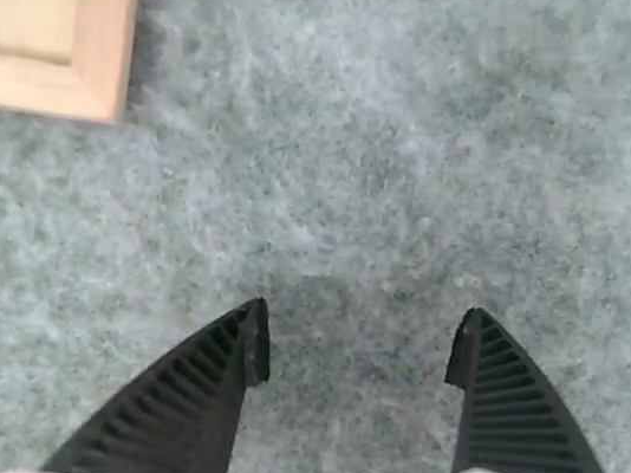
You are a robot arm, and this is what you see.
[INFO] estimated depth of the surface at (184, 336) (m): 0.121
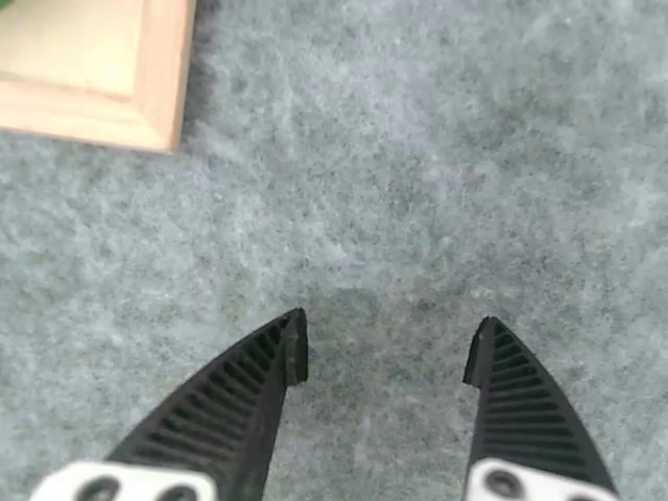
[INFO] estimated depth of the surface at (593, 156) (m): 0.134
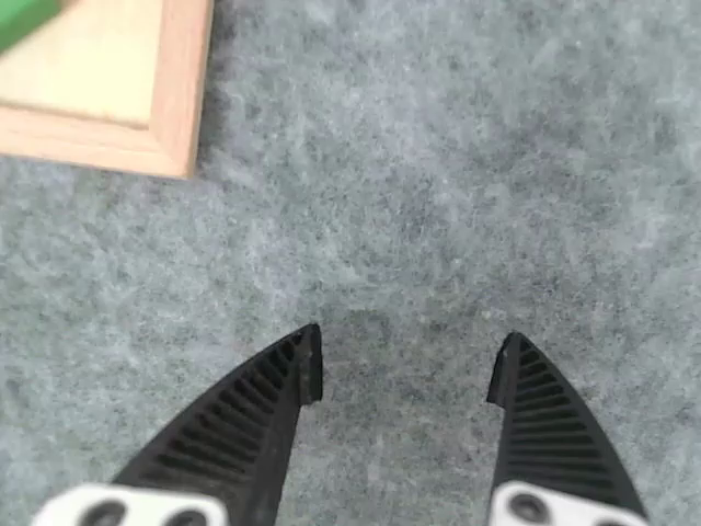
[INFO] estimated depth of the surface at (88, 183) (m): 0.120
